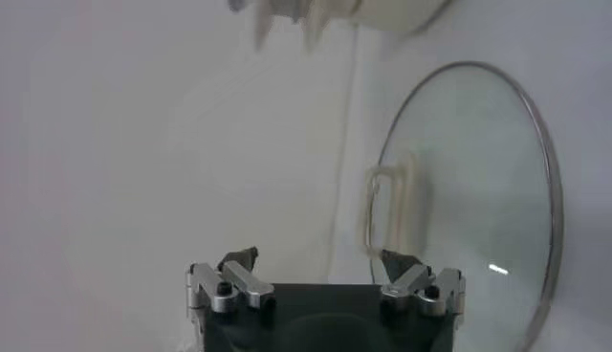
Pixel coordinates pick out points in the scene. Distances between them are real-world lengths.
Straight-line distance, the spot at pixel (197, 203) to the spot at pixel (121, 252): 6.9 inches.
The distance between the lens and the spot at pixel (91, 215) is 24.0 inches.
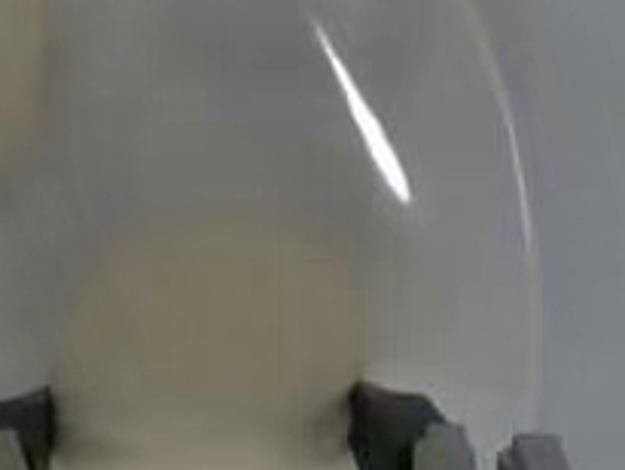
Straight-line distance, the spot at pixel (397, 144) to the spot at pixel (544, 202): 2.0 inches.
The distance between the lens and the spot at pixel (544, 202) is 11.5 inches.
